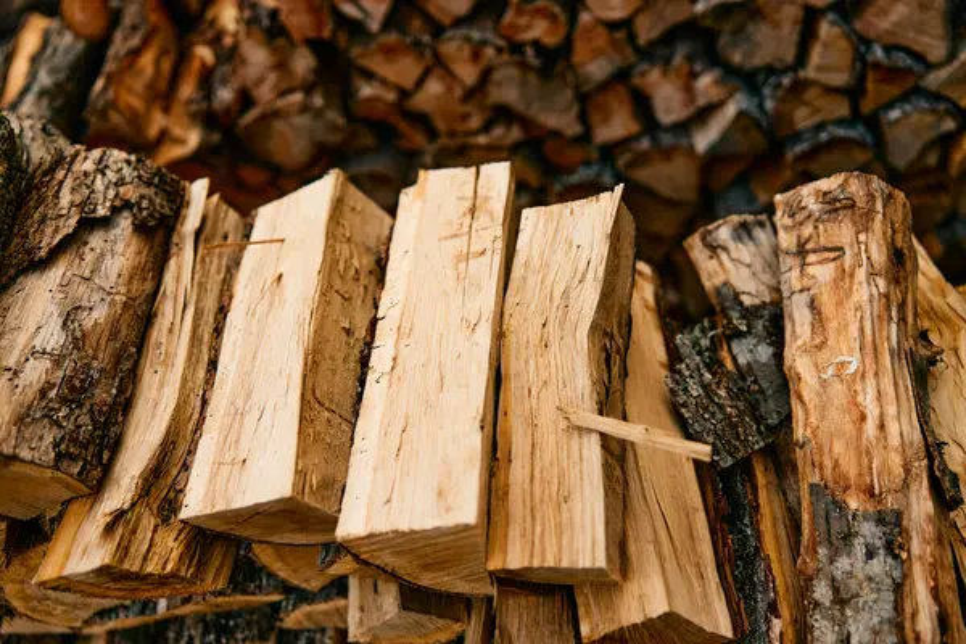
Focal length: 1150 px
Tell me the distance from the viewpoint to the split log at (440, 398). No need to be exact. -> Close to 80 centimeters.
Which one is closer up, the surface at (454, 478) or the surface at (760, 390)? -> The surface at (454, 478) is closer.
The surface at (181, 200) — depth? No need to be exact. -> Looks like 100 centimeters.
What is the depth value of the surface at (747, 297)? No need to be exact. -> I'd estimate 99 centimeters.
